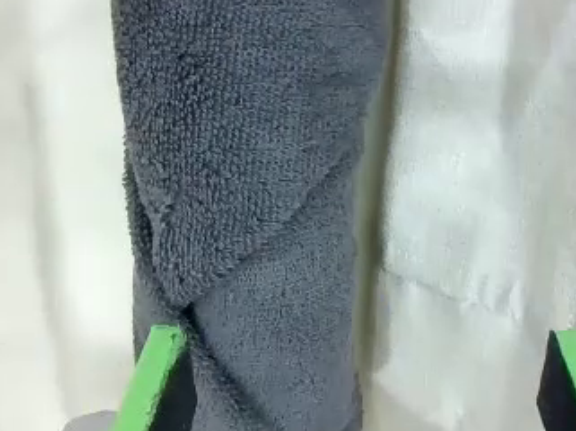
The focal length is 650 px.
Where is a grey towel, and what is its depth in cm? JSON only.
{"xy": [250, 27], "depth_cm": 15.5}
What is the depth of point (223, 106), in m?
0.158
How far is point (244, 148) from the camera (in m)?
0.164
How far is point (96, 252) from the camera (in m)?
0.237
